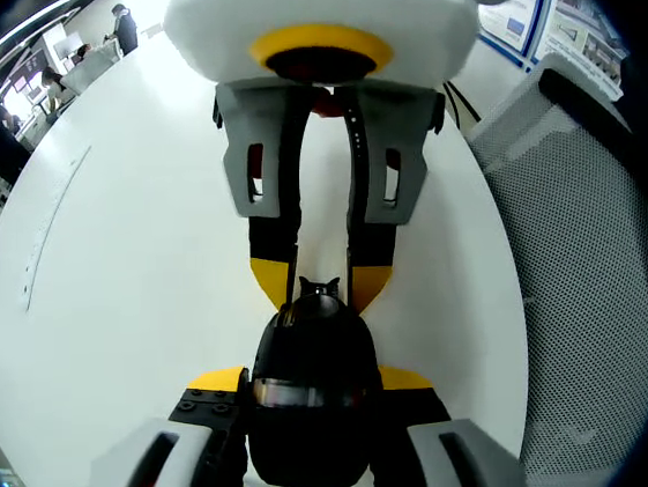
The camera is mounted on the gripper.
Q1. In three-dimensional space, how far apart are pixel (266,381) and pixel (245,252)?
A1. 4.6 inches

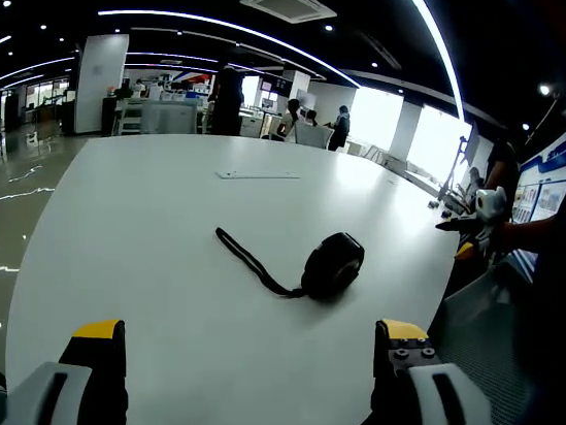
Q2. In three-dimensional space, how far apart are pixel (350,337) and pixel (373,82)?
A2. 262.2 inches

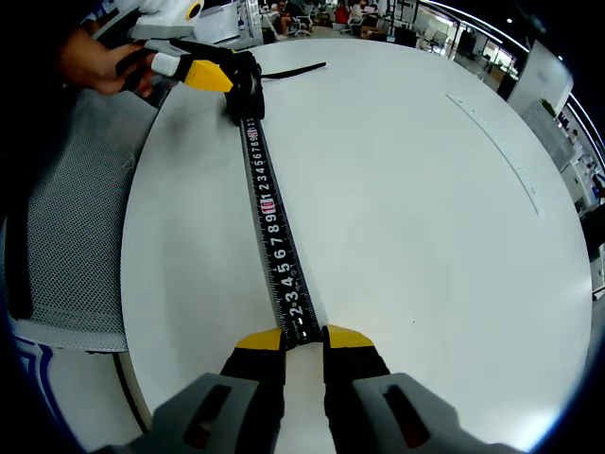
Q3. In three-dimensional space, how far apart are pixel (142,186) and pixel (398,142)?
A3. 12.5 inches

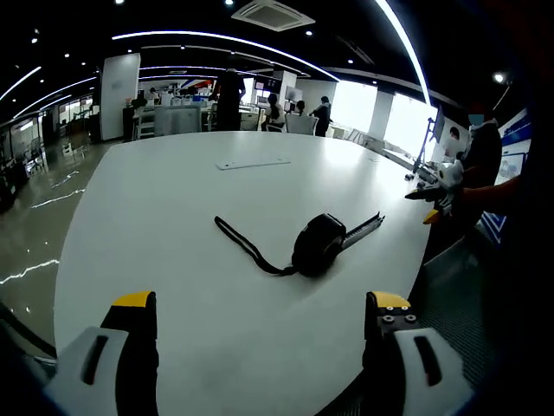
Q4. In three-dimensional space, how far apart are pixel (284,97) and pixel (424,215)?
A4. 186.9 inches

